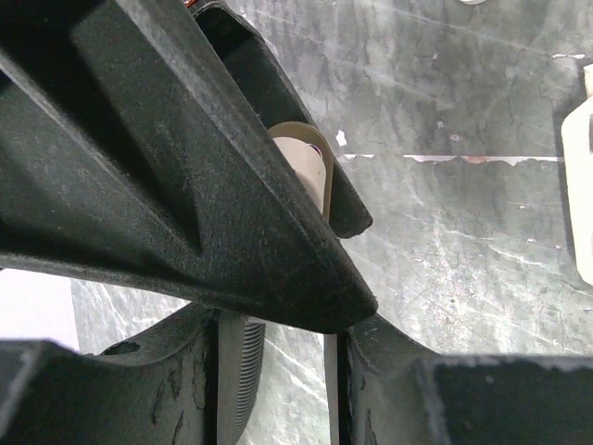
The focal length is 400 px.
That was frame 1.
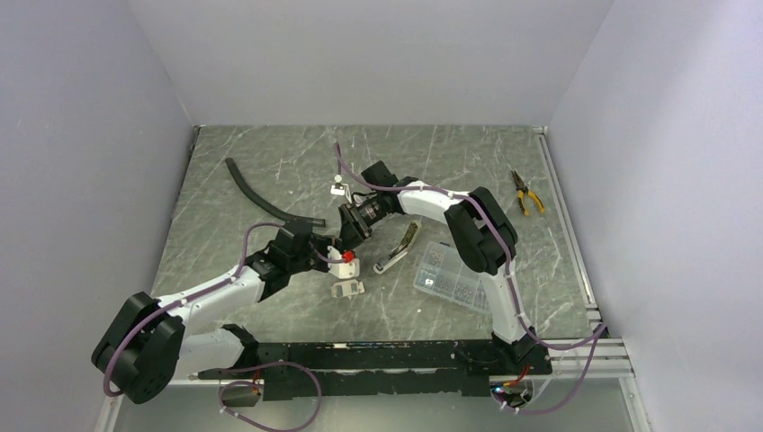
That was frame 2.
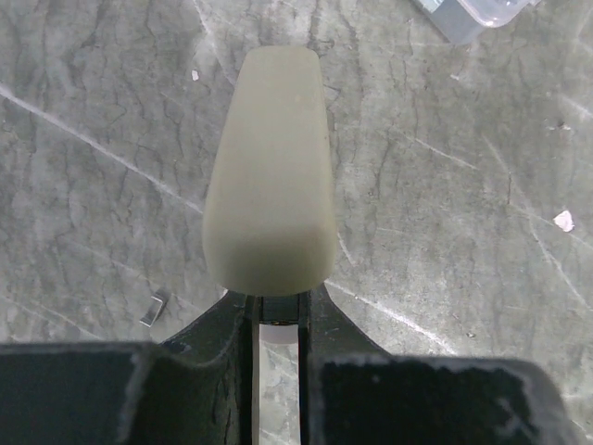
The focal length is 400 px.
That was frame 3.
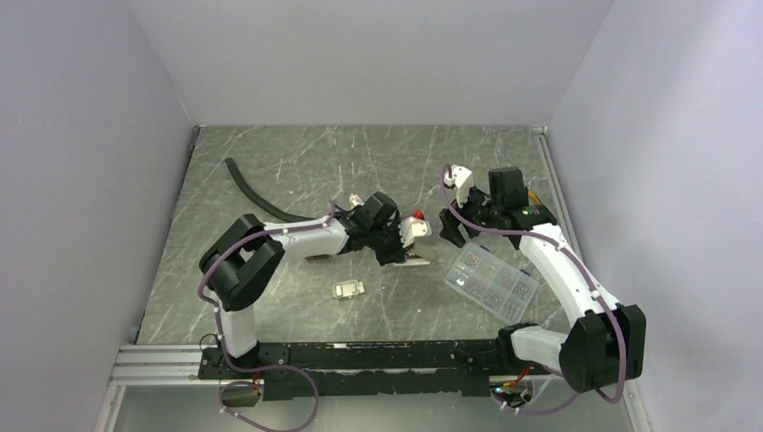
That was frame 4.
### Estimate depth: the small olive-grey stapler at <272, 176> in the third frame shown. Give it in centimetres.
The camera is separated from the small olive-grey stapler at <272, 176> in the third frame shown by 8.6 cm.

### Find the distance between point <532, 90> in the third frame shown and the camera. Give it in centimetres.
The depth of point <532, 90> in the third frame shown is 18.0 cm.

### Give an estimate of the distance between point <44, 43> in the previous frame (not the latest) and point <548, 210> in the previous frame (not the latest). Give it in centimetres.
Between point <44, 43> in the previous frame (not the latest) and point <548, 210> in the previous frame (not the latest), the distance is 23.8 cm.

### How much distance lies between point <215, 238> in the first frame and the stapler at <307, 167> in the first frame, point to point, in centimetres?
The actual distance between point <215, 238> in the first frame and the stapler at <307, 167> in the first frame is close to 4.6 cm.

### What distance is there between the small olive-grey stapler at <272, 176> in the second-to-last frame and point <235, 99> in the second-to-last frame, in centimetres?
The segment joining the small olive-grey stapler at <272, 176> in the second-to-last frame and point <235, 99> in the second-to-last frame has a length of 4.5 cm.

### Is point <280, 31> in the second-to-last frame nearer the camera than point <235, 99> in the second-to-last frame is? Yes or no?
no

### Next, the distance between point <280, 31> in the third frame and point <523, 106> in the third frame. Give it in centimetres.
The real-world distance between point <280, 31> in the third frame and point <523, 106> in the third frame is approximately 11.5 cm.

